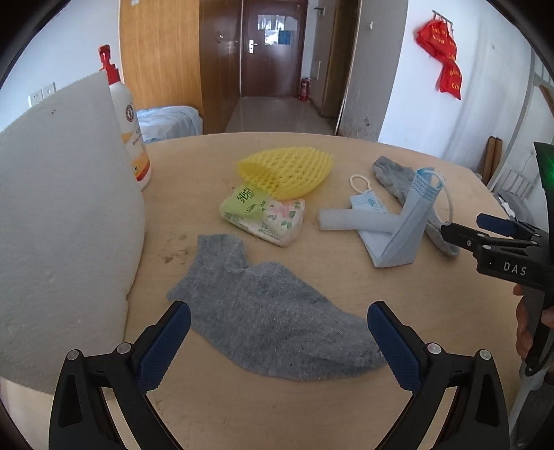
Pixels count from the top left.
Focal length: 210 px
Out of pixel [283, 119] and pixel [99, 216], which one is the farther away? Pixel [283, 119]
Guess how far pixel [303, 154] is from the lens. About 0.23 meters
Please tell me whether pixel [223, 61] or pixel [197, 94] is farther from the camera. Pixel [223, 61]
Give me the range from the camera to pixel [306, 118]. About 2.44 meters
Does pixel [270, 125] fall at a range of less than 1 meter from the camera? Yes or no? No
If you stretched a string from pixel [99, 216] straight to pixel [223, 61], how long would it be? About 2.30 meters
